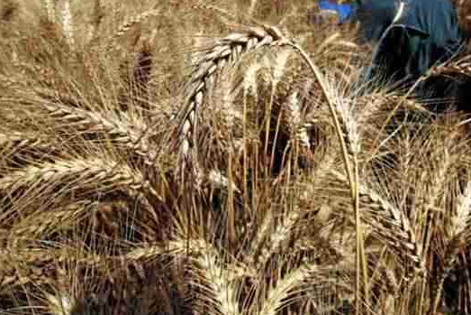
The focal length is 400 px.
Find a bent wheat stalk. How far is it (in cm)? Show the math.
Pixel: (229, 58)
Edge pixels: (204, 55), (361, 239)
Size in pixels = sqrt((361 - 204)^2 + (239 - 55)^2) = 242 px
Real size ≈ 16.0 cm
Distance from the camera = focal length * real size / size in pixels = 400 * 16.0 / 242 = 26.4 cm
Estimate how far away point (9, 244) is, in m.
0.382
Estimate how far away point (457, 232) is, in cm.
38.4
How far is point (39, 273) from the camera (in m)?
0.373
